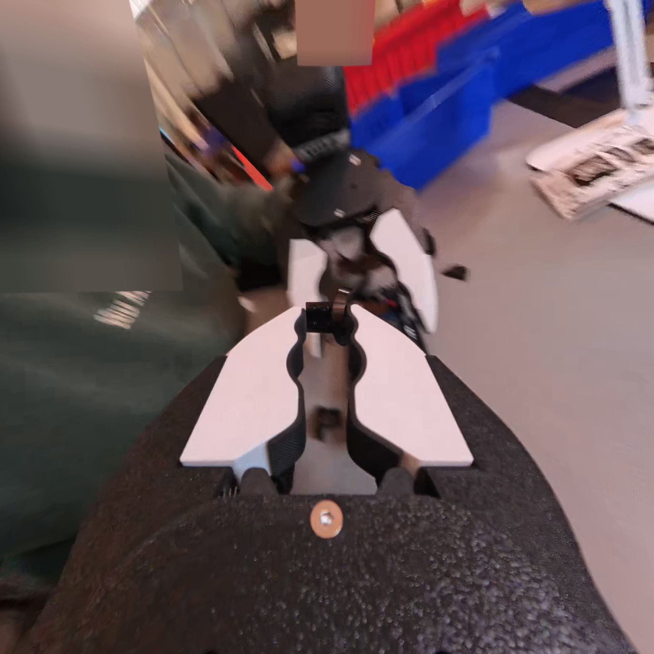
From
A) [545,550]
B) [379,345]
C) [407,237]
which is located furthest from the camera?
[407,237]

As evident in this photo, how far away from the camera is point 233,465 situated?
0.062 meters

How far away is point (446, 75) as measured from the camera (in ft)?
1.477

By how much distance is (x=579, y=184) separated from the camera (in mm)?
283

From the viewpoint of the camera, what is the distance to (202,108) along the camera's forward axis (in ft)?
3.144

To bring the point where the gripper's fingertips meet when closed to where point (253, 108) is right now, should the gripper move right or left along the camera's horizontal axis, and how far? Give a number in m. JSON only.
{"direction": "left", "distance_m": 0.314}

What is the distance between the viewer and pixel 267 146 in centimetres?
113.5

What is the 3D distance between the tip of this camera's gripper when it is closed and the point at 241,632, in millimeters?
118

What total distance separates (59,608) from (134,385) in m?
0.253

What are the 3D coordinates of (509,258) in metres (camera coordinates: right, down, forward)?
(0.184, -0.070, 0.277)

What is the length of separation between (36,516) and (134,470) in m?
0.244

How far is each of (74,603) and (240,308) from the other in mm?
393

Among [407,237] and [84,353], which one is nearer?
[407,237]

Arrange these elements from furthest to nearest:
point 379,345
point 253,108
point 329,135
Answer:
point 253,108 → point 329,135 → point 379,345

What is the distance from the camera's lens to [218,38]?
387.0 centimetres

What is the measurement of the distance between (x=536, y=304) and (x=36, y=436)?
401mm

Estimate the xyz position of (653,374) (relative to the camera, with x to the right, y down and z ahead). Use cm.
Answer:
(20.0, 2.9, 16.8)

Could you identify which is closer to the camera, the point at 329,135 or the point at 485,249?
the point at 329,135

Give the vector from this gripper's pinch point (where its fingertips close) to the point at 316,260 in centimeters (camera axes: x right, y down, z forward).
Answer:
(-0.8, -4.2, 6.6)

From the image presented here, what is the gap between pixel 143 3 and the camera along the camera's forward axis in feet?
13.376

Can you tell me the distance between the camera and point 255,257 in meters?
0.451

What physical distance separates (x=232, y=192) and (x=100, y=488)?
38.9cm

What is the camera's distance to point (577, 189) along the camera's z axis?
0.922 feet

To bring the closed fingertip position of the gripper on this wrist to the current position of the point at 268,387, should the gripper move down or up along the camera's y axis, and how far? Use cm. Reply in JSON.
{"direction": "down", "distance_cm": 2.6}

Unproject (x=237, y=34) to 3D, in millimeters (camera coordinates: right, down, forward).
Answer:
(-1157, -3781, 3552)

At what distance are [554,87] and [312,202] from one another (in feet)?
1.866
